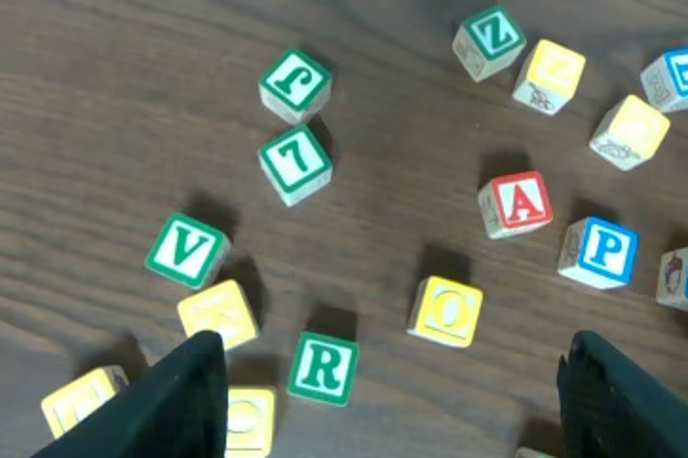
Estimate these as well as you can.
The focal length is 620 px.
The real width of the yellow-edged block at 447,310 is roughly 3.3 cm.
